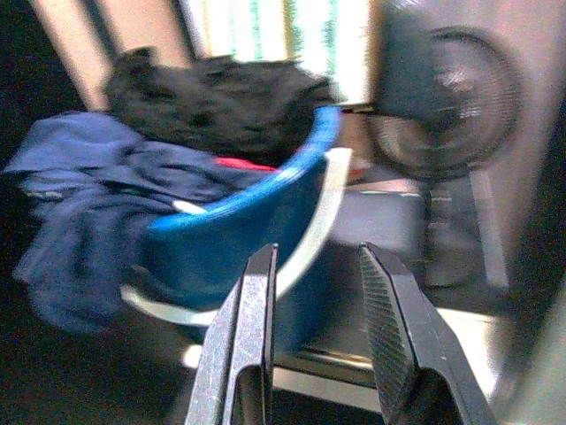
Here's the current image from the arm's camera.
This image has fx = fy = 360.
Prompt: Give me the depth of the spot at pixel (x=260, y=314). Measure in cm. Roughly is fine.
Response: 7 centimetres

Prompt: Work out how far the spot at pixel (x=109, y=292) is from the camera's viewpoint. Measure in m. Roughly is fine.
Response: 0.26 metres

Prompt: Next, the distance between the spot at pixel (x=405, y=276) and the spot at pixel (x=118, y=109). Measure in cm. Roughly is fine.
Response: 39 centimetres

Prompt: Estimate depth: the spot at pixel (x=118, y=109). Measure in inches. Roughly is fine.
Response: 15 inches

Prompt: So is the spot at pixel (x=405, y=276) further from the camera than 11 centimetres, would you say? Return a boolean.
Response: false

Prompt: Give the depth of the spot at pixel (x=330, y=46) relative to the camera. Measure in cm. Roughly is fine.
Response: 50 centimetres

